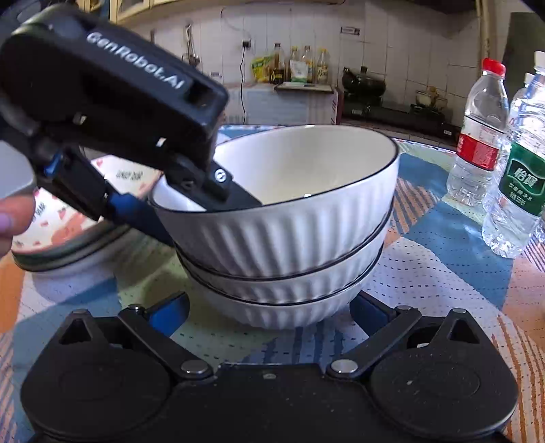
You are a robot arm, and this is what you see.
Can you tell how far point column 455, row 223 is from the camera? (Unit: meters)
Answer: 0.260
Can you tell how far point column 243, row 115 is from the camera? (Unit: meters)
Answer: 1.217
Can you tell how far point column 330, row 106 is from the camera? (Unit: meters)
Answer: 1.112
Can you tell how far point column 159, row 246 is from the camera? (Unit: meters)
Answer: 0.235
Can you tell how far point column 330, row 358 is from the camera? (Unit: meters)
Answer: 0.149
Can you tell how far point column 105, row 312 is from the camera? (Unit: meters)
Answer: 0.176
